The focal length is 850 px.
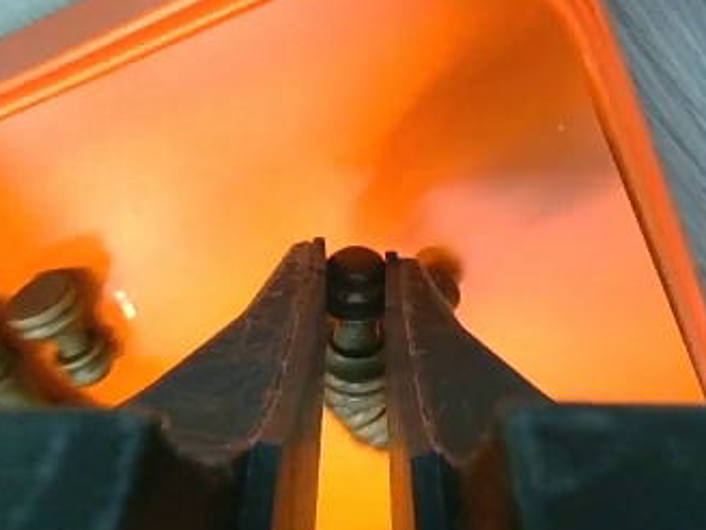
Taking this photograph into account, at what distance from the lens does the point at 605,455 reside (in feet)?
0.112

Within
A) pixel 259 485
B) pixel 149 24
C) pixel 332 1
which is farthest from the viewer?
pixel 332 1

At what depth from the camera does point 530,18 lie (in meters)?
0.143

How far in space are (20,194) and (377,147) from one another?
3.17 inches

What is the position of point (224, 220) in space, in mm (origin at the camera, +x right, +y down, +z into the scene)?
(-27, -10, 180)

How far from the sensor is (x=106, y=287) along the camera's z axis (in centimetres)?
19.7

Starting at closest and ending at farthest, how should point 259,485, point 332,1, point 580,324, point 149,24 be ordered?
point 259,485
point 149,24
point 332,1
point 580,324

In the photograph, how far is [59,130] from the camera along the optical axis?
6.82 inches

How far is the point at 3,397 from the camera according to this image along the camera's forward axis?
0.680ft

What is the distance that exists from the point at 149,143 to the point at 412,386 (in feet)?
0.339

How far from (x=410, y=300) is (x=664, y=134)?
0.232ft

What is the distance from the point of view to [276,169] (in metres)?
0.170

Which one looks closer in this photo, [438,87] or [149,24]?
[149,24]

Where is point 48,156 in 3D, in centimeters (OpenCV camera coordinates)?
(-6.4, -2.3, 17.7)

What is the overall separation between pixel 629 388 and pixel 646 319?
20mm

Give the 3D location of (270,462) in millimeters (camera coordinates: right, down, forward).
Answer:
(-6, 14, 63)

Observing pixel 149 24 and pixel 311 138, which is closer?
pixel 149 24

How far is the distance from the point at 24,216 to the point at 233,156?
5.3cm

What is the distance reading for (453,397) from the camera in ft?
0.274

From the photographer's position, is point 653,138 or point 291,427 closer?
point 291,427

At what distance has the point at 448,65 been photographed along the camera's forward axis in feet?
0.496

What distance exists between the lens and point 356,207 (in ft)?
0.568
